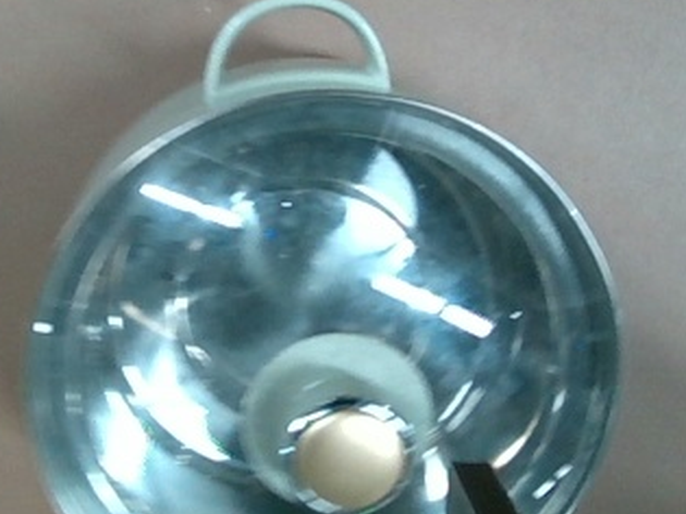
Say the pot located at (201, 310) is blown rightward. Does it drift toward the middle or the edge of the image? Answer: The middle
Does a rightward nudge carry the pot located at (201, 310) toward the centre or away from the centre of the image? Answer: Toward the centre
